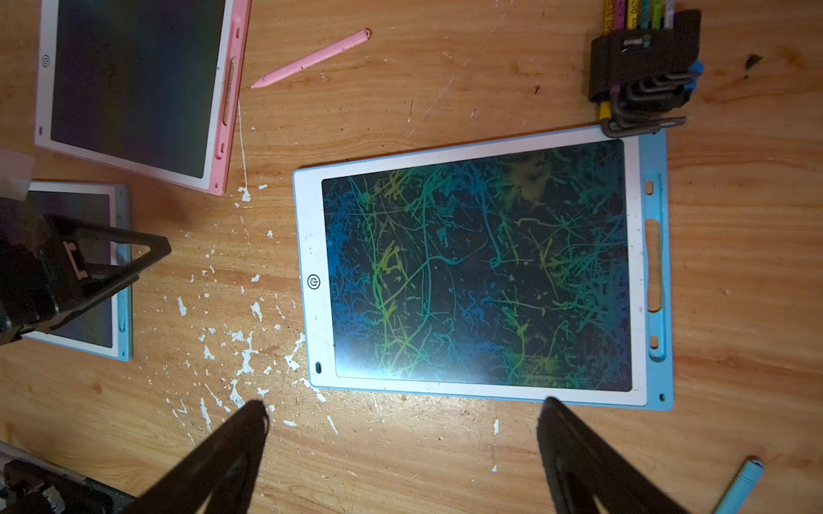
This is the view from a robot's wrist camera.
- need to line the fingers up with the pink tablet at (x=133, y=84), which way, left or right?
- To center on the pink tablet at (x=133, y=84), the arm must translate left.
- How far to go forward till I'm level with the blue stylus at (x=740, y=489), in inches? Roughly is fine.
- The approach depth from the fingertips to the blue stylus at (x=740, y=489) is about 2 in.
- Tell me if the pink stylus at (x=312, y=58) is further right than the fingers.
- no
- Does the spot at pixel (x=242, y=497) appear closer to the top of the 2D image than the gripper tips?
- No.
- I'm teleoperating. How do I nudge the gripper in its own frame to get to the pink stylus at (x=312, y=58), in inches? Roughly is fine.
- The TCP reaches the pink stylus at (x=312, y=58) after a tool-frame translation of 3 in to the left, 5 in up and 9 in forward.
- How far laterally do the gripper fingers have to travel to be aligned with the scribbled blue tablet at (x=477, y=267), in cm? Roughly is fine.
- For the fingers to line up with the scribbled blue tablet at (x=477, y=267), the hand should shift 6 cm to the right.
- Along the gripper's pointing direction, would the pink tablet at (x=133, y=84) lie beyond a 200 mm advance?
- yes
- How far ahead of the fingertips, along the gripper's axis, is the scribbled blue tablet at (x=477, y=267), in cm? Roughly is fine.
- To be level with the scribbled blue tablet at (x=477, y=267), the gripper must still advance 14 cm.
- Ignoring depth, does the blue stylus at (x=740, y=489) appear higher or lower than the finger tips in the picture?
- The blue stylus at (x=740, y=489) is lower in the picture.
